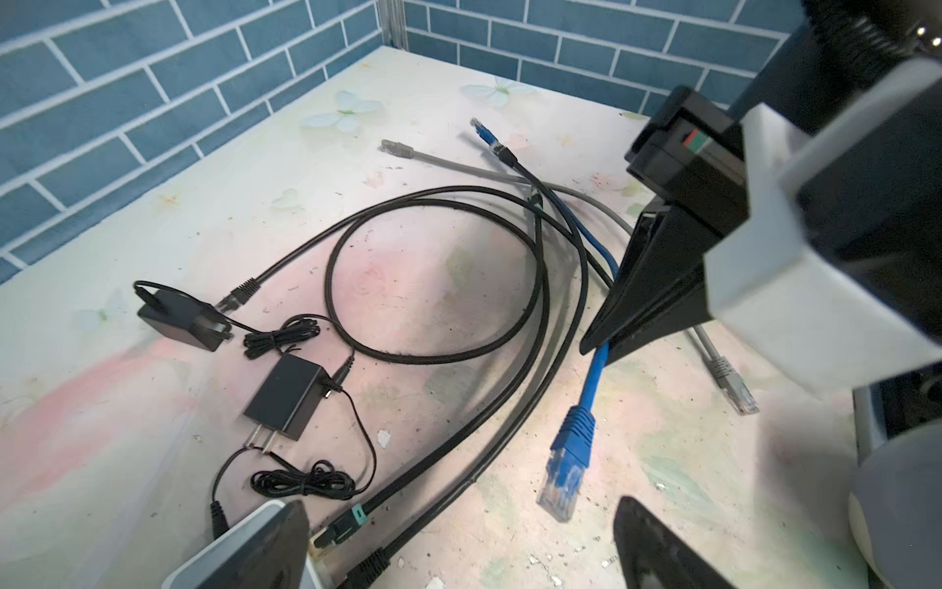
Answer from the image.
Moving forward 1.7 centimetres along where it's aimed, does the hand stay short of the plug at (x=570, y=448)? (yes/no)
yes
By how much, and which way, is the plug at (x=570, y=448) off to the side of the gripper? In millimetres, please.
45 to the right
